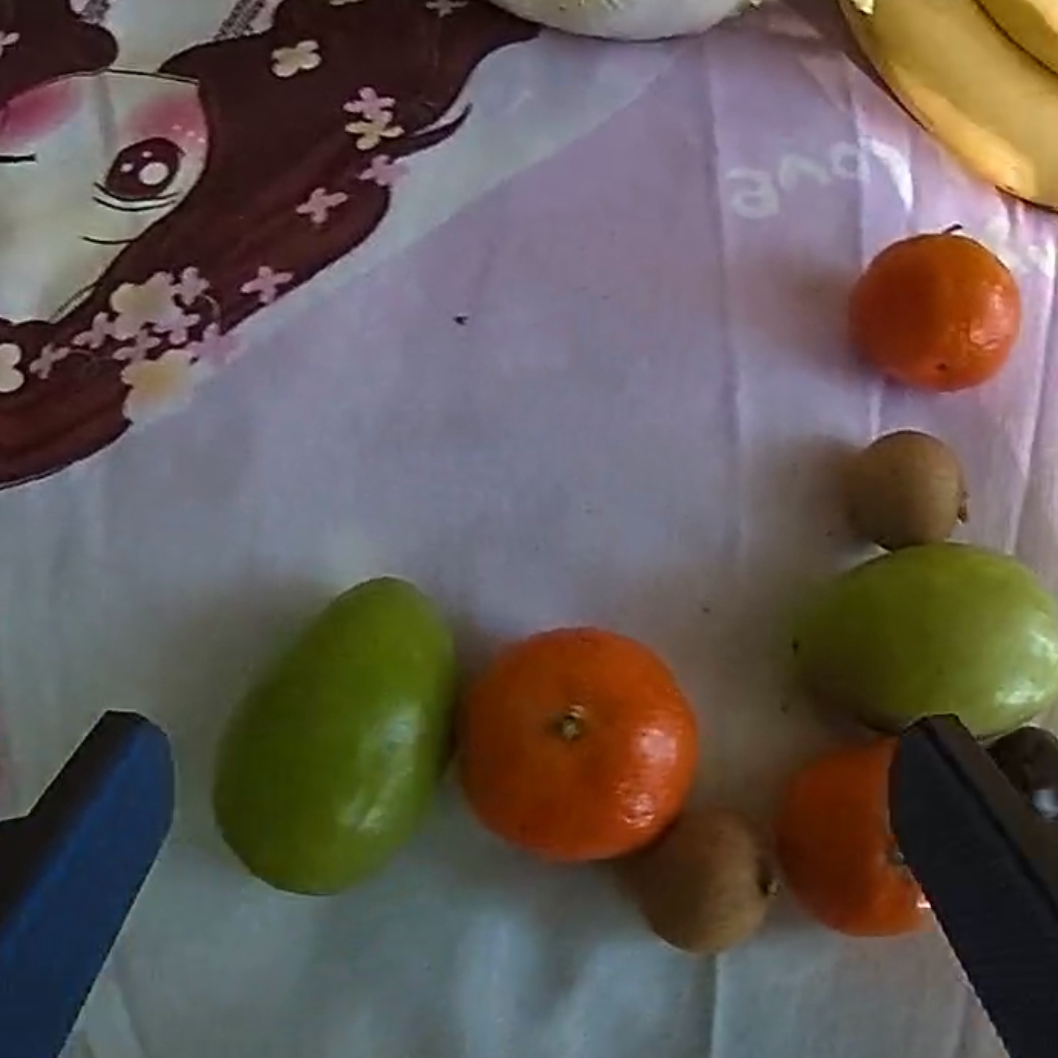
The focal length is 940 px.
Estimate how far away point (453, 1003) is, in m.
0.15
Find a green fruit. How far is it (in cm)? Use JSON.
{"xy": [328, 770], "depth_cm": 14.1}
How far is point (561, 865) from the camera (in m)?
0.16
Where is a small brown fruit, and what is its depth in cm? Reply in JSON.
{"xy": [703, 882], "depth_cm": 14.4}
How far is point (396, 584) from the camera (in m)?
0.16
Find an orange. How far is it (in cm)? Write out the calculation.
Pixel: (575, 729)
Edge pixels: (457, 744), (696, 744)
Apparent size = 696 − 457 = 239 px
Physical size ≈ 3.9 cm
Distance = focal length × physical size ÷ apparent size = 940 × 3.9 ÷ 239 = 15.3 cm
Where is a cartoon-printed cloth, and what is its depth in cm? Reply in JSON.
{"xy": [39, 252], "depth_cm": 20.6}
